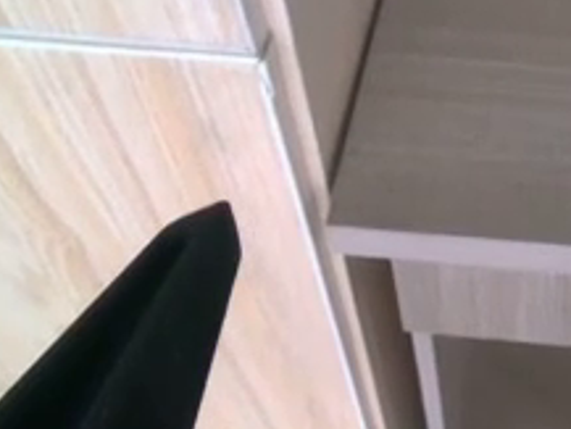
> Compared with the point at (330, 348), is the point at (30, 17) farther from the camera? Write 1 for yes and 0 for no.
0
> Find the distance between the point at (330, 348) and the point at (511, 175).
I get 0.204 m.
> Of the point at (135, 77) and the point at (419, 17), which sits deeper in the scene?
It would be the point at (419, 17).
